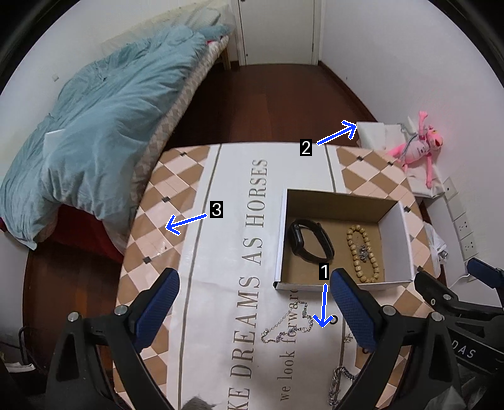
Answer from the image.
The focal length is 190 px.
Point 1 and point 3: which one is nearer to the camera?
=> Point 1, I think.
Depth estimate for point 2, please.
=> Point 2 sits about 110.2 cm away.
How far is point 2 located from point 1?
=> It comes to 130.3 cm.
